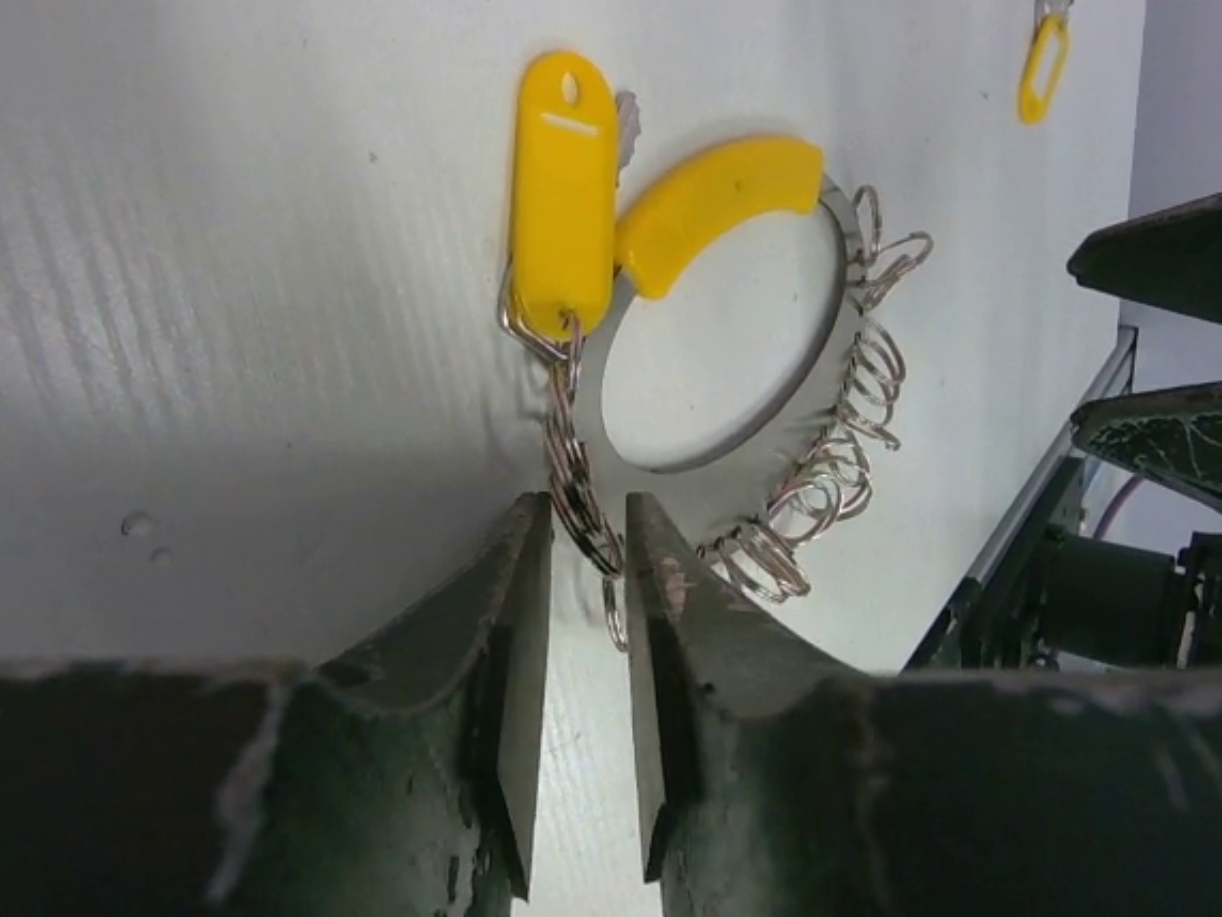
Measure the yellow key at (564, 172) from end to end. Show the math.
Actual size ~ 4.8 cm
Opposite edges: (558, 341), (569, 54)
Size in the image = sqrt((569 - 558)**2 + (341 - 54)**2) = 287 px
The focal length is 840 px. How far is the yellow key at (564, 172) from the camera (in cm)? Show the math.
Depth = focal length * actual size / size in the image = 840 * 4.8 / 287 = 14.0 cm
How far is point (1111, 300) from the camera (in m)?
0.56
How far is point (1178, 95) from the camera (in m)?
0.57
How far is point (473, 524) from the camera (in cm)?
14.1
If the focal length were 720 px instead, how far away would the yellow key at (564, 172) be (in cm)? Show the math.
Depth = focal length * actual size / size in the image = 720 * 4.8 / 287 = 12.0 cm
